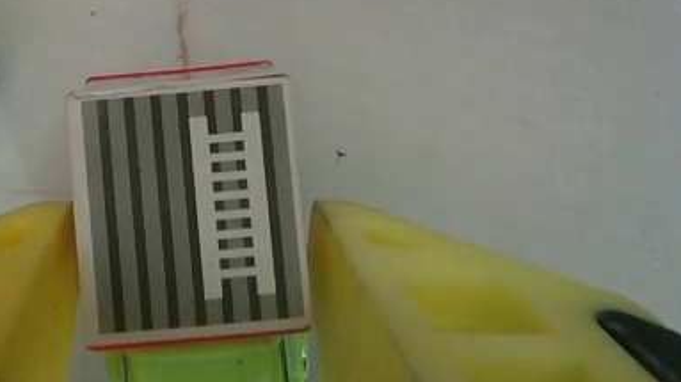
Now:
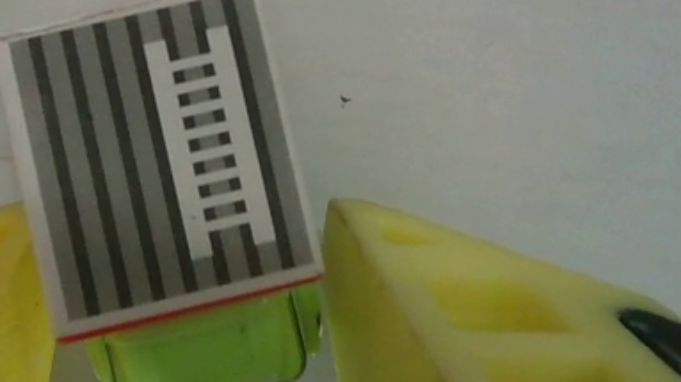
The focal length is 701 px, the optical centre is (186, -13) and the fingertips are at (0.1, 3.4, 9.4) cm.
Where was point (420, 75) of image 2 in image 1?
[409, 135]
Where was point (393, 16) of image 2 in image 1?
[386, 82]
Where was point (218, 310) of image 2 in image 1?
[221, 343]
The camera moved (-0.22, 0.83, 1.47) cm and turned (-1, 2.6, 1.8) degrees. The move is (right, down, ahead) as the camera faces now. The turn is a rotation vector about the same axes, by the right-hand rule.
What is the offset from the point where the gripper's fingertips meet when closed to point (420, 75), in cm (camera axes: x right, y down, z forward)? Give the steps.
Same point in image 1: (409, 135)
Lens distortion: small
Corrected for the turn = (409, 135) rotated by (1, -2.6, -1.8) degrees = (378, 114)
Parallax in x = 378 - 420 = -42 px
Pixels from centre = 378 - 186 = 192 px
Depth = (focal length * move right - pixels from centre * move ahead) / parallax = (701 * (-0.22) - 192 * 1.47) / (-42) = (-154.22 - 282.24) / (-42) = -436.46 / (-42) = 10.4 cm
Right of the camera = (x - centre x) * depth / focal length = (420 - 186) * 10.4 / 701 = 3.5 cm
Down from the camera = (y - centre y) * depth / focal length = (75 - (-13)) * 10.4 / 701 = 1.3 cm
Offset = (right, down, depth) - fingertips = (3.5, 1.3, 10.4) - (0.1, 3.4, 9.4) = (3.4, -2.1, 1.0) cm
Would closing now pinch that exact spot? no
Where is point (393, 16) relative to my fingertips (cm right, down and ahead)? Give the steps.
Same point in image 1: (386, 82)
Lens distortion: small
Corrected for the turn = (386, 82) rotated by (1, -2.6, -1.8) degrees = (354, 63)
Parallax in y = 63 - 16 = 47 px
Pixels from centre = 63 - (-13) = 76 px
Depth = (focal length * move down - pixels from centre * move ahead) / parallax = (701 * 0.83 - 76 * 1.47) / 47 = (581.83 - 111.72) / 47 = 470.11 / 47 = 10.0 cm
Right of the camera = (x - centre x) * depth / focal length = (393 - 186) * 10.0 / 701 = 3.0 cm
Down from the camera = (y - centre y) * depth / focal length = (16 - (-13)) * 10.0 / 701 = 0.4 cm
Offset = (right, down, depth) - fingertips = (3.0, 0.4, 10.0) - (0.1, 3.4, 9.4) = (2.9, -3.0, 0.6) cm
Would closing now pinch that exact spot? no
